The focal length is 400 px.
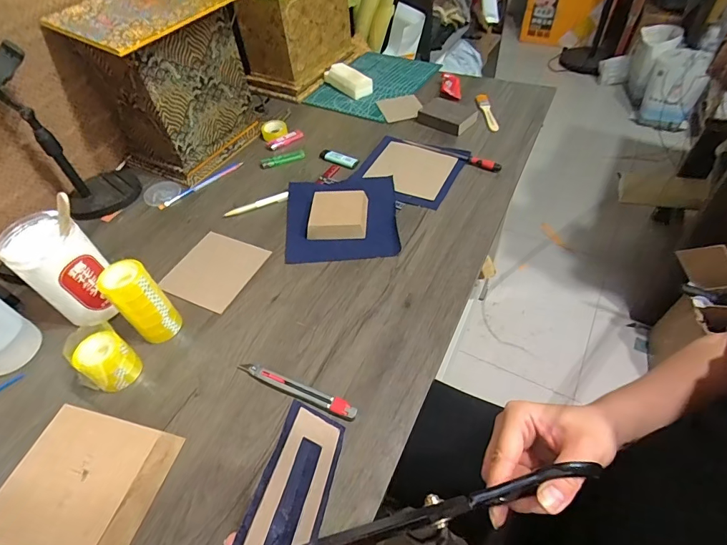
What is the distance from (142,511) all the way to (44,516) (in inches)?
3.27

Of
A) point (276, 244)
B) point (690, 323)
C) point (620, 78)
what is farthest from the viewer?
point (620, 78)

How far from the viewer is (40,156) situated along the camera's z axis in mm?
679

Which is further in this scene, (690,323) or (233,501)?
(690,323)

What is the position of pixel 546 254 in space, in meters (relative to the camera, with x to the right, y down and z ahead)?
(0.695, -0.069, 1.535)

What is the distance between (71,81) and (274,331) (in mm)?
576

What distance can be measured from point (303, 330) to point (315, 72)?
68.5cm

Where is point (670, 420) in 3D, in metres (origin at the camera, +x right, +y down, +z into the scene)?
(0.266, 0.128, 0.349)

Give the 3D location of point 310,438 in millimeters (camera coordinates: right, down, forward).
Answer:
(-36, 113, 276)

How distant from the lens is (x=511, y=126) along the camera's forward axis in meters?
0.81

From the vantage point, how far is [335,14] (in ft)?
3.05

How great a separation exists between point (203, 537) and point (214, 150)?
24.84 inches

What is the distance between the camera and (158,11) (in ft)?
2.00

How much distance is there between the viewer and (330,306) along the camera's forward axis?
1.793ft

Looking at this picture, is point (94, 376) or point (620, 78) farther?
point (620, 78)

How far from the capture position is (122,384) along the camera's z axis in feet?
1.58

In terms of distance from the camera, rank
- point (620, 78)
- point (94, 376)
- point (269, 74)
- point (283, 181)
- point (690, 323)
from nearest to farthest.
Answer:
point (94, 376), point (283, 181), point (269, 74), point (690, 323), point (620, 78)

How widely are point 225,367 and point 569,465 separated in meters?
0.38

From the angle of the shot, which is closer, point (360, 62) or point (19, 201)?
point (19, 201)

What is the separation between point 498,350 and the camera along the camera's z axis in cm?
128.2

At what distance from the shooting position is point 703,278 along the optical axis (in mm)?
1022

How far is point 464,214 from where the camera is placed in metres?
0.64

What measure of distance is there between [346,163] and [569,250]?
3.878ft
